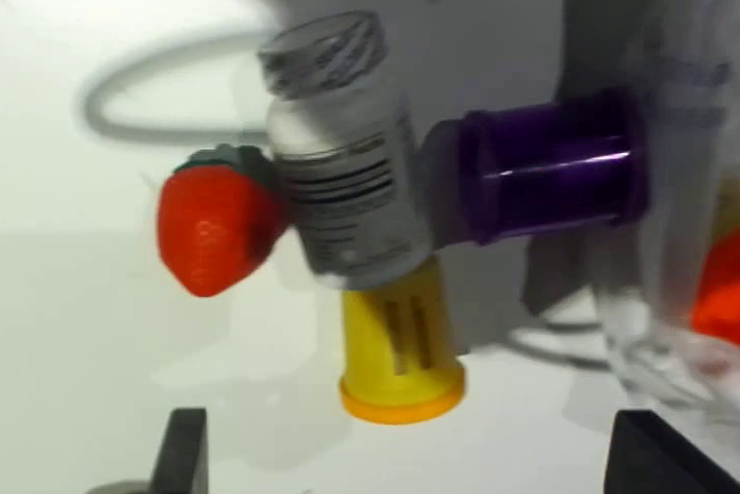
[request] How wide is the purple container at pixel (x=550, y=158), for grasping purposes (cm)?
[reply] 4.0 cm
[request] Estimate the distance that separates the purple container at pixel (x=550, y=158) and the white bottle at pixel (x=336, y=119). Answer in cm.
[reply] 7.1 cm
